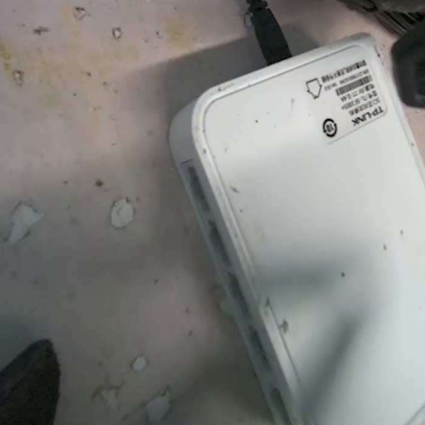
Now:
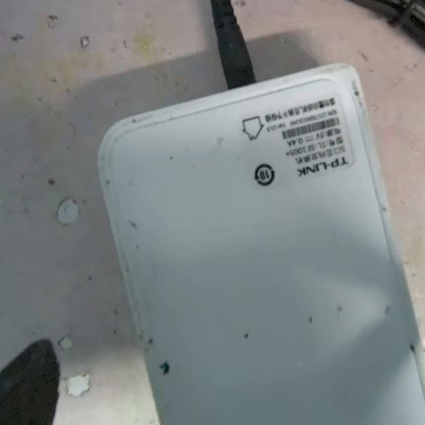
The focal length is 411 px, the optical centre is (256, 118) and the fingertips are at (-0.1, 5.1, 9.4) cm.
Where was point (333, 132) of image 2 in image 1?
[369, 87]
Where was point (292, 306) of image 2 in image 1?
[370, 238]
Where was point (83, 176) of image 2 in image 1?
[134, 172]
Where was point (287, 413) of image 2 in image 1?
[386, 334]
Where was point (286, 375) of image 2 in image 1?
[378, 301]
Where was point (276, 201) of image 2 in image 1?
[341, 149]
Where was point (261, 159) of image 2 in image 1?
[325, 114]
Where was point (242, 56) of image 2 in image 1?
[277, 36]
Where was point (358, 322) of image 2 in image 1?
[415, 240]
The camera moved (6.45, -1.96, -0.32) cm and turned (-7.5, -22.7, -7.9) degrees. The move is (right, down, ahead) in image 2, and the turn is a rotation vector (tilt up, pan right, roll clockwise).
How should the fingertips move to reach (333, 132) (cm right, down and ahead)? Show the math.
Same point in image 1: (369, 87)
Lens distortion: small
Corrected for the turn = (369, 87) rotated by (7.5, 22.7, 7.9) degrees = (591, 51)
Parallax in x = 591 - 333 = 258 px
Pixels from centre = 591 - 256 = 335 px
Depth = (focal length * move right - pixels from centre * move ahead) / parallax = (411 * 6.45 - 335 * (-0.32)) / 258 = (2650.95 - (-107.2)) / 258 = 2758.15 / 258 = 10.7 cm
Right of the camera = (x - centre x) * depth / focal length = (333 - 256) * 10.7 / 411 = 2.0 cm
Down from the camera = (y - centre y) * depth / focal length = (132 - 118) * 10.7 / 411 = 0.4 cm
From the fingertips = (right, down, depth) - fingertips = (2.0, 0.4, 10.7) - (-0.1, 5.1, 9.4) = (2.1, -4.7, 1.3) cm
Would the fingertips close on that exact spot? no
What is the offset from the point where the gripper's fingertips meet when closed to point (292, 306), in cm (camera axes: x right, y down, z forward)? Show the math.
Same point in image 1: (370, 238)
Lens distortion: small
Corrected for the turn = (370, 238) rotated by (7.5, 22.7, 7.9) degrees = (551, 229)
Parallax in x = 551 - 292 = 259 px
Pixels from centre = 551 - 256 = 295 px
Depth = (focal length * move right - pixels from centre * move ahead) / parallax = (411 * 6.45 - 295 * (-0.32)) / 259 = (2650.95 - (-94.4)) / 259 = 2745.35 / 259 = 10.6 cm
Right of the camera: about 0.9 cm
Down from the camera: about 4.5 cm
From the fingertips = (right, down, depth) - fingertips = (0.9, 4.5, 10.6) - (-0.1, 5.1, 9.4) = (1.0, -0.6, 1.2) cm
Would the fingertips close on that exact spot? maybe
